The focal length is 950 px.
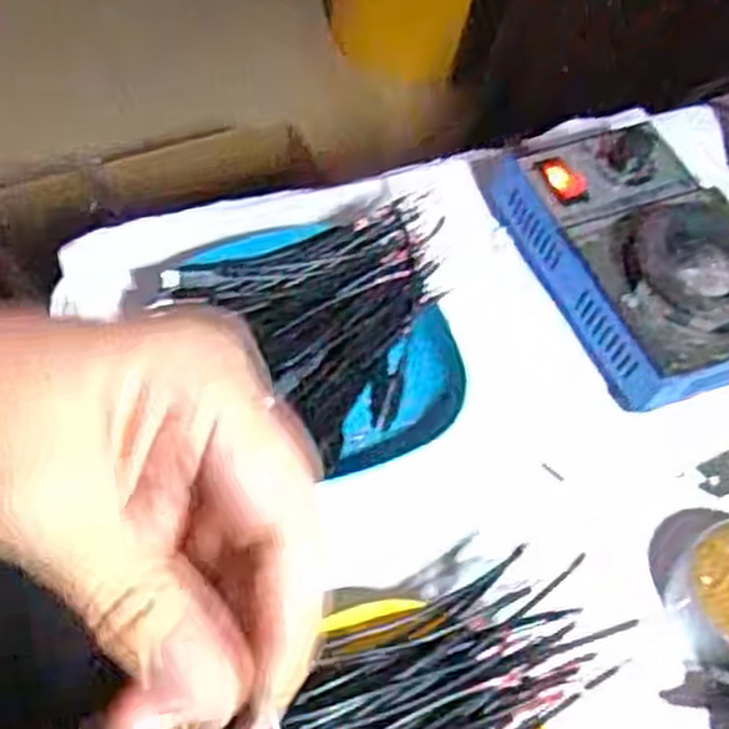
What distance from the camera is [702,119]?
0.632 metres

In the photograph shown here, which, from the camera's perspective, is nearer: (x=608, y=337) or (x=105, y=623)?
(x=105, y=623)

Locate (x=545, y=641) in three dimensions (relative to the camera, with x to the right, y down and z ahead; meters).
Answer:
(0.066, 0.106, 0.380)

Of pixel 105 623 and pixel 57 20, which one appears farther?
pixel 57 20

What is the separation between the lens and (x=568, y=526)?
46.5cm

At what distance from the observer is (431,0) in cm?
132.2

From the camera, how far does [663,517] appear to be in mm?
476

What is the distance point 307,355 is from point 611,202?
18.4cm

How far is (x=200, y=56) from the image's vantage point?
154.2 cm

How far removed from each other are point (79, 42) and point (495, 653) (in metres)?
1.437

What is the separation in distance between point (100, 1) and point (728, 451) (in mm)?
1327

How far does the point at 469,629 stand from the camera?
38.6cm

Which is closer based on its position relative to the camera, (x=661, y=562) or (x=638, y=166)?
(x=661, y=562)

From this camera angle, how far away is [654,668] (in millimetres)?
435

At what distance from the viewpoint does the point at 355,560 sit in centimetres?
43.1

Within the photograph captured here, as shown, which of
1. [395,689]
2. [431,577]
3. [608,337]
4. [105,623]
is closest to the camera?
[105,623]

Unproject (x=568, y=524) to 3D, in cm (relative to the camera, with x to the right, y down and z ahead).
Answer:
(9.2, 7.5, 46.5)

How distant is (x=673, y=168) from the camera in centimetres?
53.7

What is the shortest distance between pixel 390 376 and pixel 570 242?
115mm

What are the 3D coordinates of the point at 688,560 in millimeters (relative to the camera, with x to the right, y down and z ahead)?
(141, 88, 455)

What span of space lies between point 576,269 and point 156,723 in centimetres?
36.0

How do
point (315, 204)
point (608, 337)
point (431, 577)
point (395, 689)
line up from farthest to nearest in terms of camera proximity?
point (315, 204), point (608, 337), point (431, 577), point (395, 689)

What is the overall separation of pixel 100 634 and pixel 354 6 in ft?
4.349
